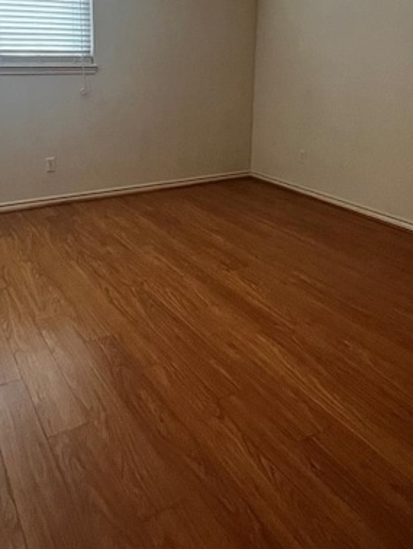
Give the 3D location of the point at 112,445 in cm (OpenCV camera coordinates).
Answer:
(-33, 53, 178)

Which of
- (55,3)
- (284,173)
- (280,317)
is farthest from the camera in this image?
(284,173)

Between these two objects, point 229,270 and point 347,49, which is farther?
point 347,49

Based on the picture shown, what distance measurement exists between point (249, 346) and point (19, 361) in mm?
1026

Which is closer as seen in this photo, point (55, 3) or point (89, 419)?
point (89, 419)

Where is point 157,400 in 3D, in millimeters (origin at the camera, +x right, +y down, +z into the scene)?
(-202, 435, 1968)

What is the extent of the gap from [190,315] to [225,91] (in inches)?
111

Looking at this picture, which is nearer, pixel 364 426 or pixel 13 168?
pixel 364 426

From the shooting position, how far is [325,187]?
13.8 feet

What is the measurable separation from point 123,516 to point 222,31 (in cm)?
403

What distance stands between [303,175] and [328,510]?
10.7ft

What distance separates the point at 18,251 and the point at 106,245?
589mm

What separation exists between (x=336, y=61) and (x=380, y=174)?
3.41ft

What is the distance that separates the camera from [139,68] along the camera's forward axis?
151 inches

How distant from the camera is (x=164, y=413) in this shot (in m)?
1.92

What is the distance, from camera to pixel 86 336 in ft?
7.56

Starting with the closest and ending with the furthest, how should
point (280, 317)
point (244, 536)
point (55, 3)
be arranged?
point (244, 536), point (280, 317), point (55, 3)

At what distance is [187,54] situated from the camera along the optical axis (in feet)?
13.2

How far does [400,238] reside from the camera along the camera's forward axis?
352cm

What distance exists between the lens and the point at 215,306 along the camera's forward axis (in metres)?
2.59

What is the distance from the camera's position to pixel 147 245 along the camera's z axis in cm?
324

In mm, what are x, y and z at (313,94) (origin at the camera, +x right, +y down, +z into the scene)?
(993, -1681, 3982)

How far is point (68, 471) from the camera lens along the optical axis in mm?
1686
